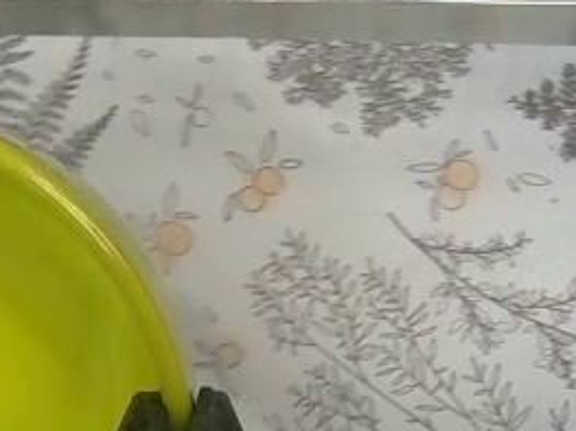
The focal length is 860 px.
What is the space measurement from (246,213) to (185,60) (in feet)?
0.184

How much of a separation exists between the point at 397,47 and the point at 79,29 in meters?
0.107

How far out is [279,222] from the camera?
0.284m

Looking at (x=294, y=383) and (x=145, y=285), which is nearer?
(x=145, y=285)

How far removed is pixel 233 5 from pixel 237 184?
0.197 feet

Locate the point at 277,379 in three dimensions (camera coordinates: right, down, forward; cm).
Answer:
(-0.4, 5.3, 27.8)

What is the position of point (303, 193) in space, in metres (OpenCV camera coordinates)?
(0.004, -0.007, 0.285)

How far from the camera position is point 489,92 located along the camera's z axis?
283 mm

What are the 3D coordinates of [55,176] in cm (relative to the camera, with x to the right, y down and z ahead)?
(-3.6, -0.6, 13.3)

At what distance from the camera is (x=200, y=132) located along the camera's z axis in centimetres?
29.0

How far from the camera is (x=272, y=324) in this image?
28.0cm

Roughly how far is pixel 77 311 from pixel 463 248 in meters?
0.147

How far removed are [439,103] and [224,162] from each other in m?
0.071

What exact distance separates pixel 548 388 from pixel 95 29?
0.189m

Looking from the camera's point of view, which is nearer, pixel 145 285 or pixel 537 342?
pixel 145 285

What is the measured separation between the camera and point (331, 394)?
0.276 meters

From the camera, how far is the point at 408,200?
0.923ft

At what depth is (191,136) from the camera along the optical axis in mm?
290

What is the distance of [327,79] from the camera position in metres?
0.288

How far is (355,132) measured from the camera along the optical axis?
0.936ft
